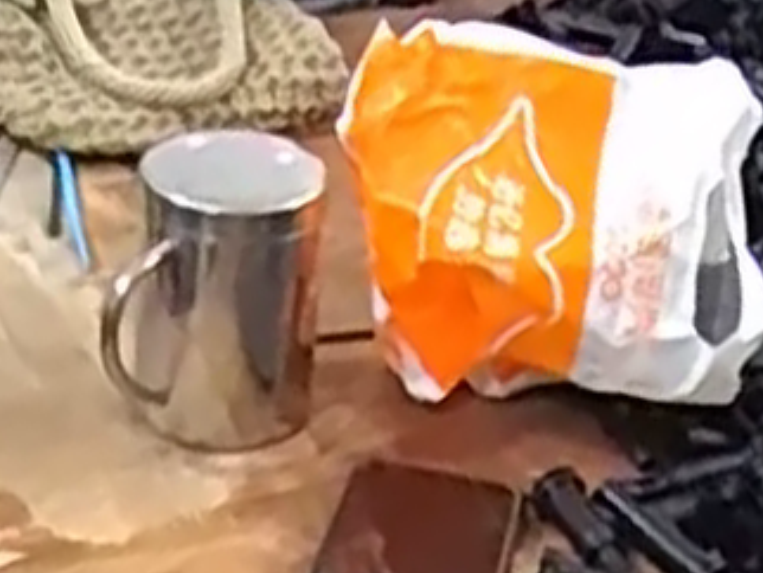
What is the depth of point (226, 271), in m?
0.709
